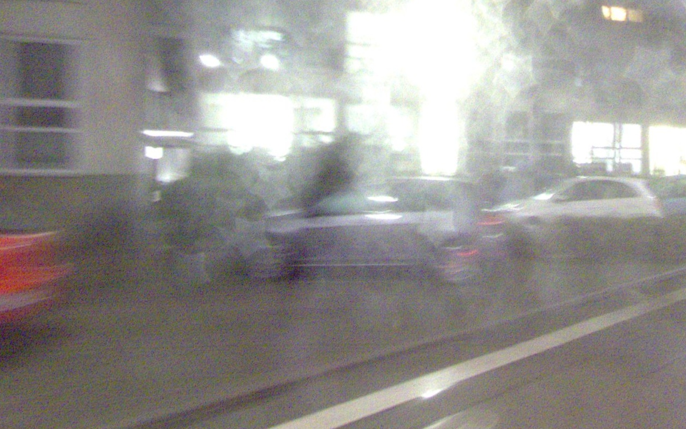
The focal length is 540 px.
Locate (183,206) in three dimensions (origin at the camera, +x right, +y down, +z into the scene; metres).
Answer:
(-3.17, -0.17, 10.99)

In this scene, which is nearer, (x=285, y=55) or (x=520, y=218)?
(x=520, y=218)

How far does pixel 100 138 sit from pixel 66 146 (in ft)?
2.37

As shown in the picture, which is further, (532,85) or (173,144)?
(532,85)

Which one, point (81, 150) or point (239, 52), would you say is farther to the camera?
point (239, 52)

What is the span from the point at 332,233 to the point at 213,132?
1693cm

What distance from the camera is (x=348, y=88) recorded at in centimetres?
2011

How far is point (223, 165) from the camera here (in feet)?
53.4

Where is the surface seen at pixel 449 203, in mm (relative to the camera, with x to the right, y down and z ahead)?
(1490, -155, 7483)

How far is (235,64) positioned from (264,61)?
1.62 m

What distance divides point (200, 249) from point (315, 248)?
12.1 ft

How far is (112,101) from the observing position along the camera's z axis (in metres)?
13.9

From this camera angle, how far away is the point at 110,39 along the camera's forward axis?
13484 mm

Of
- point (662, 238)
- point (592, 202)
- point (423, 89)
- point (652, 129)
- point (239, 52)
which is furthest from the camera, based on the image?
point (652, 129)

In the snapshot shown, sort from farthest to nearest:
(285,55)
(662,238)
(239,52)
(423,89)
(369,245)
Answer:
(423,89) → (285,55) → (239,52) → (662,238) → (369,245)

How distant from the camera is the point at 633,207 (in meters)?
11.6

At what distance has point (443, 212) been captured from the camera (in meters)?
7.46

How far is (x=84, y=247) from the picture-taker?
10.7m

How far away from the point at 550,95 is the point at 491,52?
15.2 meters

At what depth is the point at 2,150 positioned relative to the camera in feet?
39.0

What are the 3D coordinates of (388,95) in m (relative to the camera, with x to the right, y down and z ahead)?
(1.89, -4.74, 22.16)

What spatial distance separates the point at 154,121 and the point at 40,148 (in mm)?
7783

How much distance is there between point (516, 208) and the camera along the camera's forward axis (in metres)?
12.2
